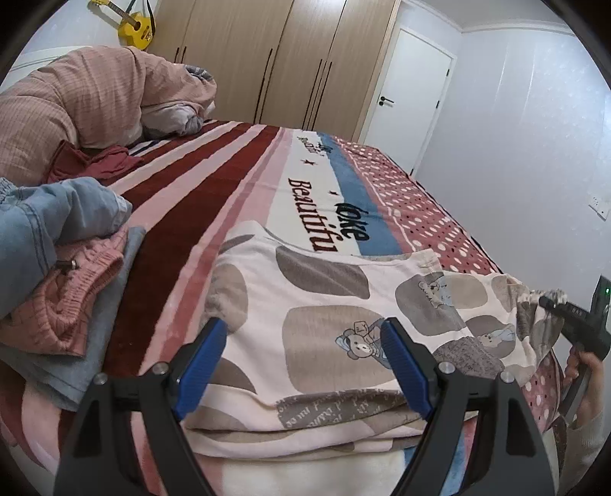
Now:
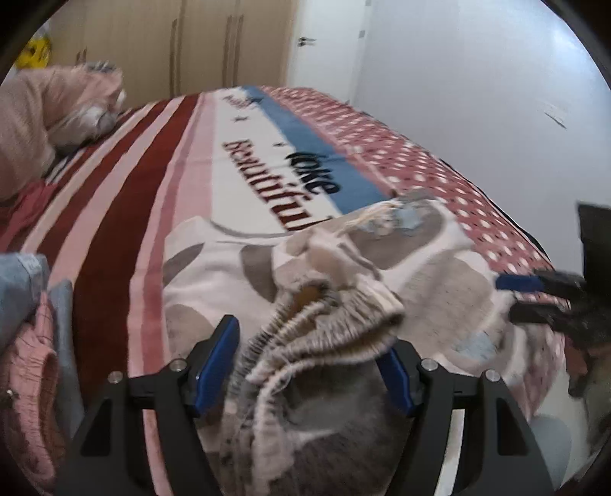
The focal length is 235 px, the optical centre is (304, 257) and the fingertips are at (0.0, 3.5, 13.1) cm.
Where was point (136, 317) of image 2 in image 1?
[189, 270]
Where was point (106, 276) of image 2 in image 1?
[174, 234]
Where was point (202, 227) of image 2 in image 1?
[256, 227]
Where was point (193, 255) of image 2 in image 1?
[245, 239]
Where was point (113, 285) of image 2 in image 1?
[178, 245]
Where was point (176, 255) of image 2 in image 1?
[233, 238]
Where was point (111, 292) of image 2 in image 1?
[174, 249]
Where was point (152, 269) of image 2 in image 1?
[211, 246]
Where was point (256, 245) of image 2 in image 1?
[290, 250]
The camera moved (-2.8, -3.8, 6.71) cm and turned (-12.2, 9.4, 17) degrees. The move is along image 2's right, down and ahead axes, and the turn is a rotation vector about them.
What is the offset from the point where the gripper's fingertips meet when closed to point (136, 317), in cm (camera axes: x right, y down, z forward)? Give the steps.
In image 1: (189, 270)
Lens distortion: too large to triangulate
Depth: about 14.0 cm
Right of the camera: about -12.7 cm
Down from the camera: about 4.6 cm
Offset = (right, down, depth) - fingertips = (-12.7, 4.6, 14.0) - (0.0, 3.5, 13.1) = (-12.7, 1.1, 0.9) cm
Between the fingers? no
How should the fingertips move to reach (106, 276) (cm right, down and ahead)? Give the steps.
In image 1: (174, 234)
Lens distortion: noticeable, but triangulation still works here
Corrected for the turn = (174, 234) rotated by (12.2, -9.4, -17) degrees = (104, 229)
Parallax in y = 229 - 276 = -47 px
Pixels from centre = 229 - 257 = -28 px
Depth = (focal length * move down - pixels from centre * move ahead) / parallax = (235 * (-3.8) - (-28) * 6.71) / (-47) = (-893 - (-187.88)) / (-47) = -705.12 / (-47) = 15.0 cm
Right of the camera: about -17.3 cm
Down from the camera: about 1.7 cm
Offset = (right, down, depth) - fingertips = (-17.3, 1.7, 15.0) - (0.0, 3.5, 13.1) = (-17.3, -1.8, 1.9) cm
Between the fingers? no
